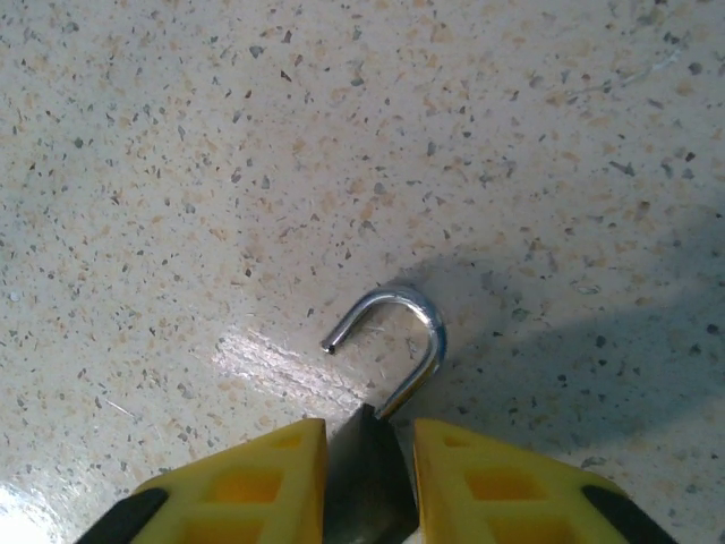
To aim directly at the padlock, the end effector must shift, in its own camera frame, down.
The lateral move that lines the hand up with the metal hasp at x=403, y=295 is eight millimetres right.
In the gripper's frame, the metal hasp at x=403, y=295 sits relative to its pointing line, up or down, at nineteen millimetres up.
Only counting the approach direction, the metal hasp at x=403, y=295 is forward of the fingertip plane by twenty-nine millimetres.
